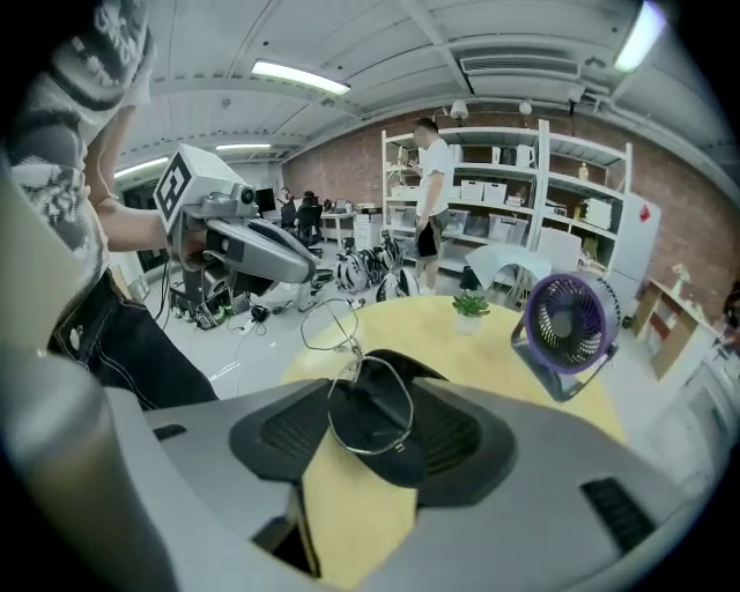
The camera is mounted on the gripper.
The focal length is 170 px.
Input: What's the camera's distance to the spot at (256, 378)? In mm, please. Roughly is fine.
Output: About 997 millimetres from the camera.
Input: Find the depth of the person at (434, 175). In mm, please. Roughly is fine.
Output: Approximately 1128 millimetres.
